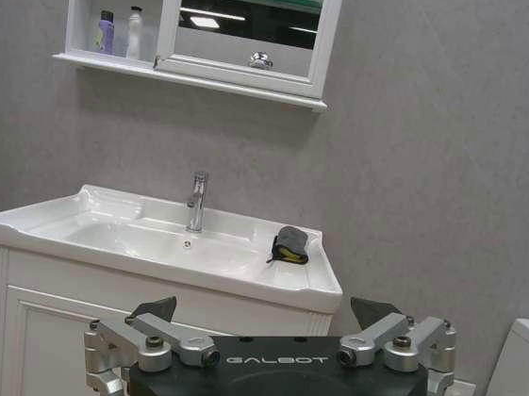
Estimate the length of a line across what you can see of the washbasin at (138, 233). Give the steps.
True size ≈ 78.8 cm
Opposite edges: (17, 208), (334, 274)
Size in pixels = √((334 − 17)² + (274 − 208)²) = 324 px
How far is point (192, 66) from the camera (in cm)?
102.3
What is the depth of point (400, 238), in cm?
117.9
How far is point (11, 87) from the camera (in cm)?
119.8
